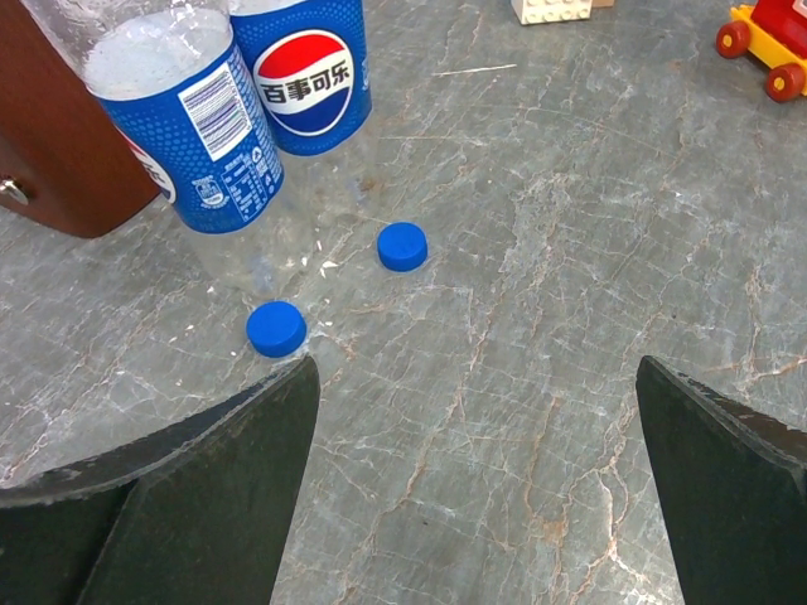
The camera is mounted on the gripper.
[INFO] sideways offset of the bottle at (148, 49) from fingertips (cm; count right as positive): -11.5
[INFO] sideways offset of the blue cap at (274, 324) from fingertips (cm; use signs: + is right): -11.2
[INFO] sideways offset of the blue label at (196, 126) from fingertips (cm; use signs: + is right): -11.2
